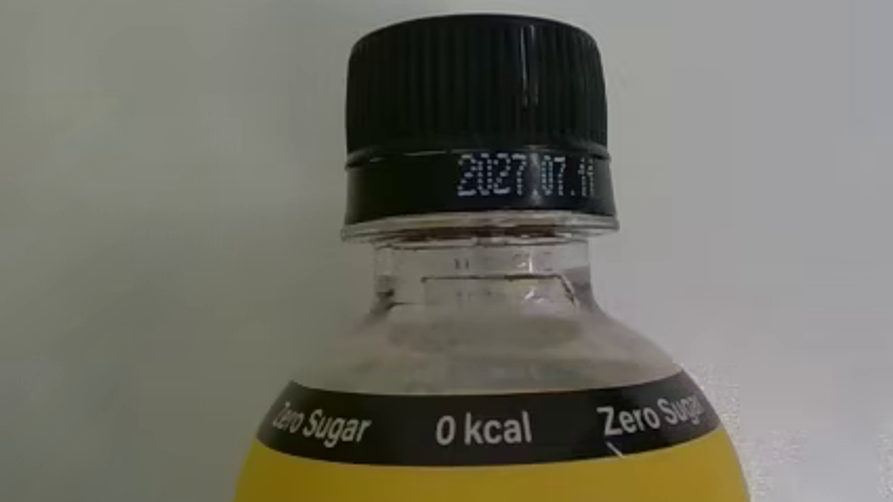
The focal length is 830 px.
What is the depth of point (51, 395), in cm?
14.0
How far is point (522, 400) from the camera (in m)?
0.116
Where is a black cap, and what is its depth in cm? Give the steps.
Pixel: (463, 114)
Edges: (347, 121), (605, 114)
Apparent size = √((605 - 347)² + (121 - 114)²) = 258 px
Actual size ≈ 4.4 cm
Depth = focal length × actual size / apparent size = 830 × 4.4 / 258 = 14.2 cm
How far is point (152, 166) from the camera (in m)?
0.138
